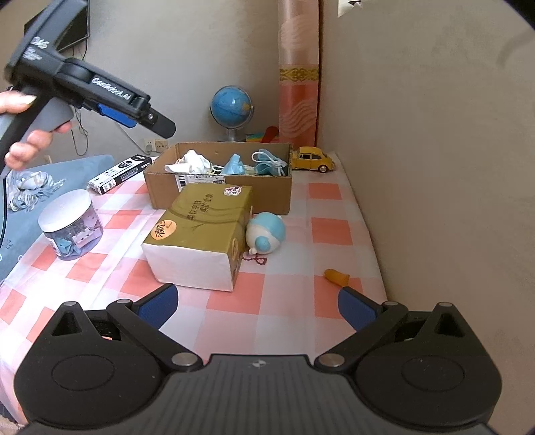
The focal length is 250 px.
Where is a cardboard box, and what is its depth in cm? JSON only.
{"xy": [272, 191], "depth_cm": 34.2}
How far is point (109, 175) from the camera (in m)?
0.481
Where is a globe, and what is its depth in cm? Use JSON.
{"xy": [231, 107], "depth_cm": 105.0}
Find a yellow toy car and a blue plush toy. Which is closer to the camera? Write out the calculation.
Yellow toy car: at (307, 157), depth ≈ 48.4 cm
Blue plush toy: at (266, 230), depth ≈ 28.3 cm
Depths: 28.3 < 48.4
Closer to the camera: blue plush toy
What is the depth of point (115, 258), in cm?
30.1
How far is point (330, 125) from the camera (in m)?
0.650
